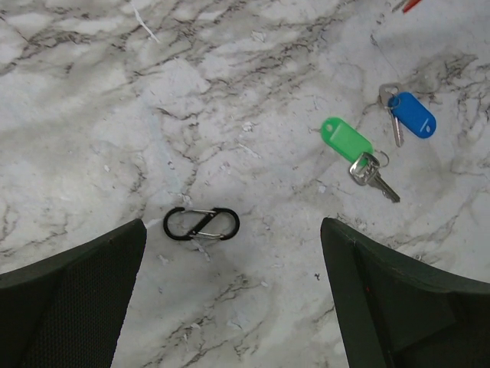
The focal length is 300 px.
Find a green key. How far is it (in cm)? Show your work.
Location: (339, 134)
Endpoints: (323, 122), (362, 153)
Size in the image = sqrt((362 - 323)**2 + (153 - 122)**2) = 50 px
Real size ~ 3.9 cm
Depth = focal length * real size / size in the image = 300 * 3.9 / 50 = 23.4 cm
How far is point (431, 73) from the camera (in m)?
0.259
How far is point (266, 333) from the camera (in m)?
0.216
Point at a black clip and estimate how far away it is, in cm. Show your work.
Location: (194, 233)
Endpoints: (163, 223), (239, 223)
Size in the image = 239 - 163 = 76 px
Real size ~ 5.1 cm
Depth = focal length * real size / size in the image = 300 * 5.1 / 76 = 20.1 cm
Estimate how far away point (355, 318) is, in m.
0.105
